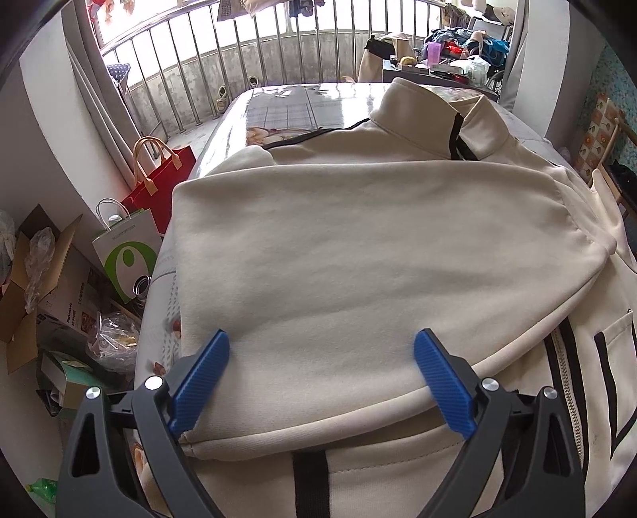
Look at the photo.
Q1. Checking: how far is the surface at (263, 346) from my camera right now? Give it in cm. Leave out the unit.
A1. 11.0

Q2. Checking: how far is the wide folded-over panel at (398, 207) from my camera right now? Give it in cm. Leave out the unit.
A2. 16.1

Q3. Checking: how far is the glossy patterned table at (278, 107) from my camera right now? Give it in cm. Leave out the unit.
A3. 30.4

Q4. Checking: how far is the cream jacket at (358, 255) from my camera right now? Give it in cm. Leave out the unit.
A4. 13.8

Q5. Checking: how far is the surface at (201, 314) from my camera right now? Give it in cm. Leave out the unit.
A5. 11.3

